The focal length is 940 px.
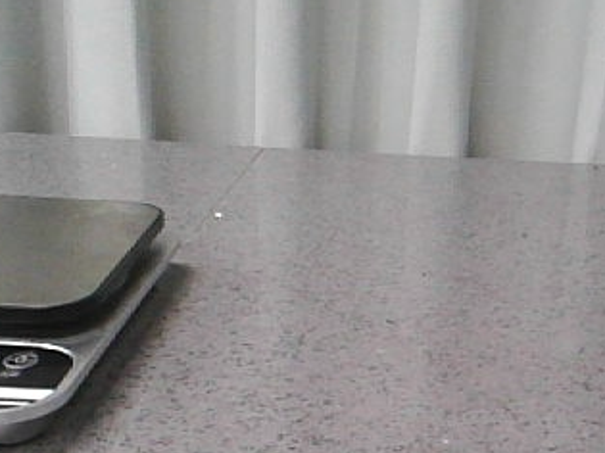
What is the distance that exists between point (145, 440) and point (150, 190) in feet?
1.129

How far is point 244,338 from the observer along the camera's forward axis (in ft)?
1.418

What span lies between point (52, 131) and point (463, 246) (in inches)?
17.50

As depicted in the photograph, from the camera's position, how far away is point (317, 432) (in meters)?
0.351

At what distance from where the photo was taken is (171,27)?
82.1cm

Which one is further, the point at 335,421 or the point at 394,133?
the point at 394,133

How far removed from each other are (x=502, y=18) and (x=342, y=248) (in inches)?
12.38

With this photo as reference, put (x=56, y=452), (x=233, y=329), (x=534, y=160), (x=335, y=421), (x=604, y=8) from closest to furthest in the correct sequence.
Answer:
1. (x=56, y=452)
2. (x=335, y=421)
3. (x=233, y=329)
4. (x=604, y=8)
5. (x=534, y=160)

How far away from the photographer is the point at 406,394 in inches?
15.11

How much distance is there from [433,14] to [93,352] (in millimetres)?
500

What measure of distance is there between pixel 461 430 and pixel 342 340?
0.092 metres

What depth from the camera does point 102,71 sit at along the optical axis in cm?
81.9

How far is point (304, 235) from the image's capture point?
0.585 m

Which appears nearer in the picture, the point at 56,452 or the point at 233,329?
the point at 56,452

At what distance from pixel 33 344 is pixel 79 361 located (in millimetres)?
24

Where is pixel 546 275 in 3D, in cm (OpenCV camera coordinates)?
(13.7, 2.7, 52.5)

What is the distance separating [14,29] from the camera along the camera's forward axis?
841mm

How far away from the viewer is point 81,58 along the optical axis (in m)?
0.821

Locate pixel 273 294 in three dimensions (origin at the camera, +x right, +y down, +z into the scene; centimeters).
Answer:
(-1.5, 3.5, 48.5)

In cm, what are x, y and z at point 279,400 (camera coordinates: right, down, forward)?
(-0.9, 7.0, 37.6)

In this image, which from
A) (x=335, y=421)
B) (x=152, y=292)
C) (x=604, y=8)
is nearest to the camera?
(x=335, y=421)

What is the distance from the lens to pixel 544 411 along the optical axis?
14.62 inches
